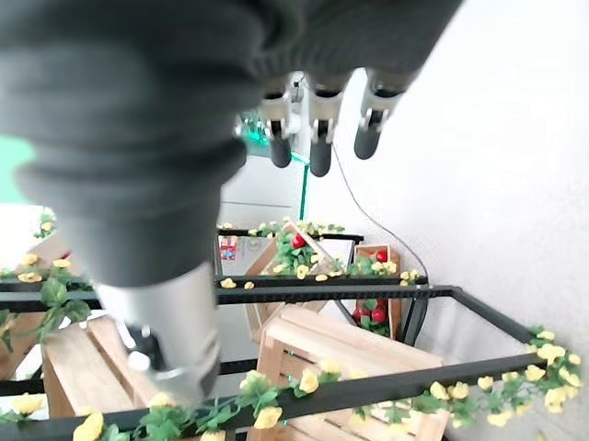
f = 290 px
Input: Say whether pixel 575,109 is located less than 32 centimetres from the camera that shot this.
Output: nope
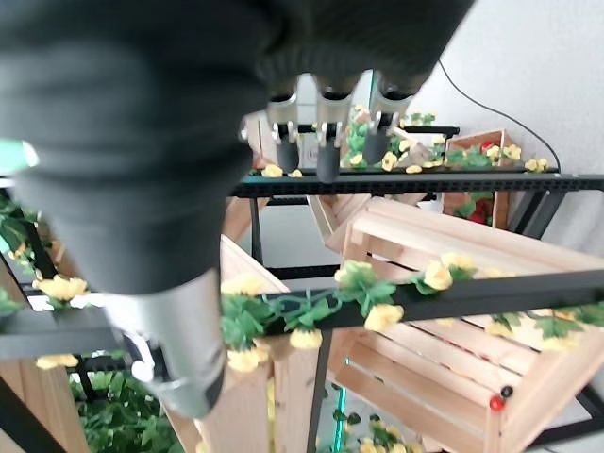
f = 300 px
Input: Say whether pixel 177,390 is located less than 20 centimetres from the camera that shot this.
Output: yep
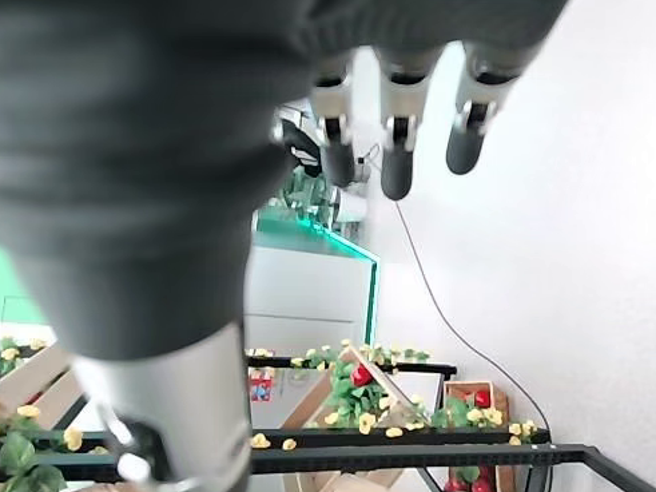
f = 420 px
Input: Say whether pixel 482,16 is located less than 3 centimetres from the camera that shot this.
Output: nope
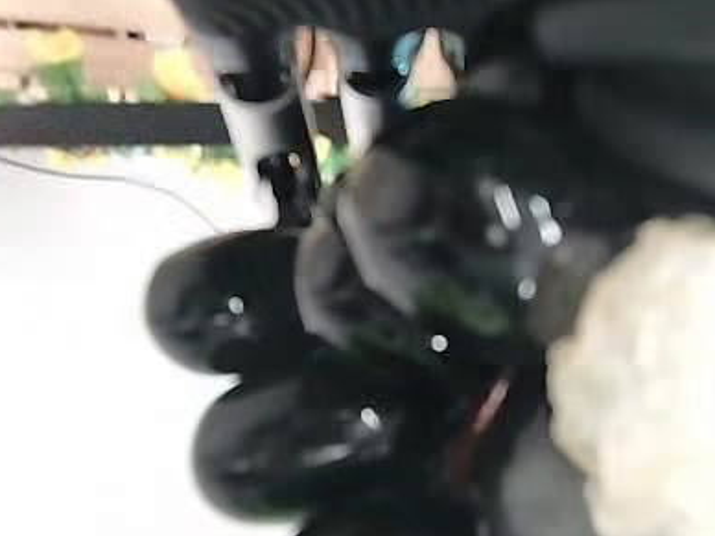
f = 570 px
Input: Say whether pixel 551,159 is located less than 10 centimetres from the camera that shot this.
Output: yep
